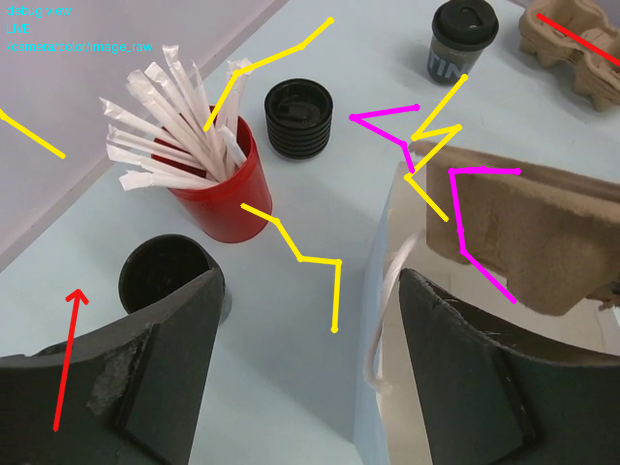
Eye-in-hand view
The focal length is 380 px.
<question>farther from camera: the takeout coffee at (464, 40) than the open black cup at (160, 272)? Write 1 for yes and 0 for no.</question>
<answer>1</answer>
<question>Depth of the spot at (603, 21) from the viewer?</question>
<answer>54.7 cm</answer>
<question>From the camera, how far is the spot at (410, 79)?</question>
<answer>59.9 cm</answer>
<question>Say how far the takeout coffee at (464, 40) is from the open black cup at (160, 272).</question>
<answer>48.3 cm</answer>
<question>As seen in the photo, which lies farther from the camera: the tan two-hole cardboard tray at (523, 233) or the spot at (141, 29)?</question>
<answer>The spot at (141, 29)</answer>
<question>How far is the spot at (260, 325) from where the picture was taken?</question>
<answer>47.1 cm</answer>
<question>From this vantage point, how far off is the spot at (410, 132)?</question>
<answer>56.5 cm</answer>
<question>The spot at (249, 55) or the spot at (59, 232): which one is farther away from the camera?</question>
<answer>The spot at (249, 55)</answer>
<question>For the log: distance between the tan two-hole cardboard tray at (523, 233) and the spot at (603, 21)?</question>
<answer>63.4 cm</answer>
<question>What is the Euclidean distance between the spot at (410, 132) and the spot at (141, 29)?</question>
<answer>39.8 cm</answer>
